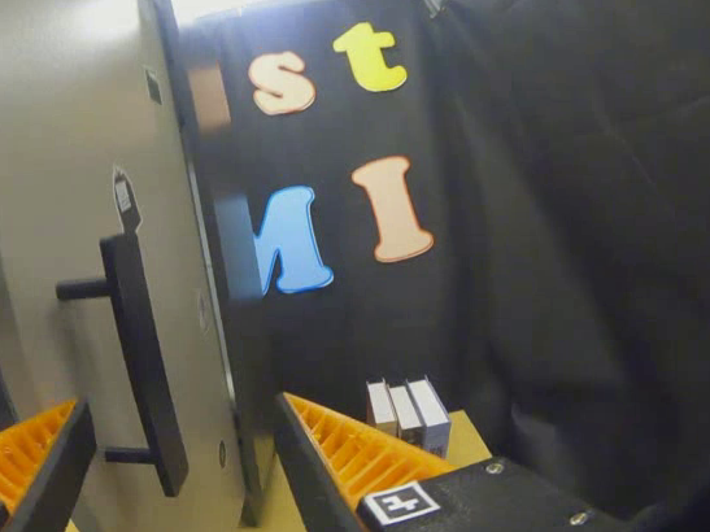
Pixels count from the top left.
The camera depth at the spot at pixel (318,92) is 44.5in.
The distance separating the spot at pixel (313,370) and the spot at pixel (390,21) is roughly 47.6in.
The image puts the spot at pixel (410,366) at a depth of 45.0in.
